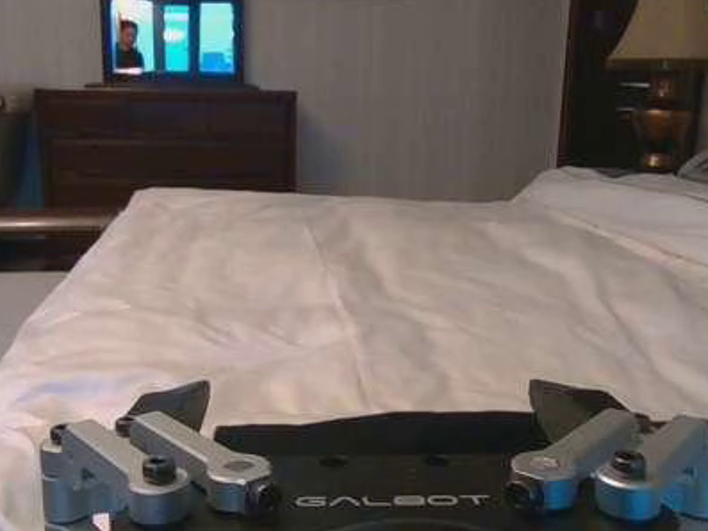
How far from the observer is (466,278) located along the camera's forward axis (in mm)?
1075

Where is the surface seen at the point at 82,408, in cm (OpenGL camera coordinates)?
(-24.7, -13.1, -64.2)

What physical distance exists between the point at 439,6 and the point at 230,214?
2673 millimetres

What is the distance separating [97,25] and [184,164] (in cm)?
91.9

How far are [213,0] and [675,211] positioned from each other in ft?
9.05

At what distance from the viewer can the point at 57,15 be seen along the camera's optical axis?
3371 mm

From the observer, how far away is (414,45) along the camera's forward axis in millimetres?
3755

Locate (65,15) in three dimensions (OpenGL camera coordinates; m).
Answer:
(-1.426, 1.239, -3.376)

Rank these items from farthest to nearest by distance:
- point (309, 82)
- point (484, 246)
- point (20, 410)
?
point (309, 82) > point (484, 246) > point (20, 410)

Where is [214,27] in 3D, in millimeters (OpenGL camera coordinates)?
(-706, 1212, -3510)

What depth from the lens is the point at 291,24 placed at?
3.60m

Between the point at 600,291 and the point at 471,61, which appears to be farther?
the point at 471,61

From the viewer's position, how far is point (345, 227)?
1.42 meters

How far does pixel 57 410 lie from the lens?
0.64 meters

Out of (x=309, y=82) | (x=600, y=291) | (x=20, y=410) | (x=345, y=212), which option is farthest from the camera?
(x=309, y=82)

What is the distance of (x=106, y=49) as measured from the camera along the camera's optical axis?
3.41m

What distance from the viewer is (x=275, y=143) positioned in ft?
10.64

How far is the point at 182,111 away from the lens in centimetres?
313.1

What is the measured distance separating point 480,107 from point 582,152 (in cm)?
60.3

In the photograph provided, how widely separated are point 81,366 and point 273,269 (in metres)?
0.41

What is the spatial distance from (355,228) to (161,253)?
39.5 cm

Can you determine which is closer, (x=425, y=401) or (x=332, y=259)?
(x=425, y=401)

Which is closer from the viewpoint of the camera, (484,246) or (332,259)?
(332,259)
